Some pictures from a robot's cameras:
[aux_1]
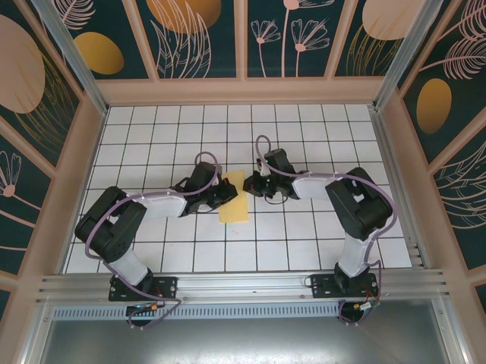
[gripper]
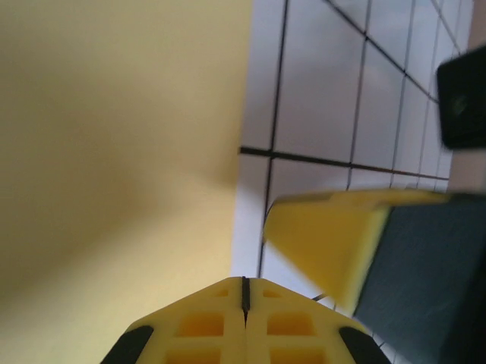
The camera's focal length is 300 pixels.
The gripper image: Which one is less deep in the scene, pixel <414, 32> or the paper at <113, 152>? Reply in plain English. The closer one is the paper at <113, 152>.
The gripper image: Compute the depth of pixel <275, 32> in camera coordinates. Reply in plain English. The camera is 15.6 cm from pixel <275, 32>.
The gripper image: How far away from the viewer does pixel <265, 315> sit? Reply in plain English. That's 7.0 cm.
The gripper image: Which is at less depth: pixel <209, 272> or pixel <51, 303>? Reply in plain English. Pixel <51, 303> is nearer.
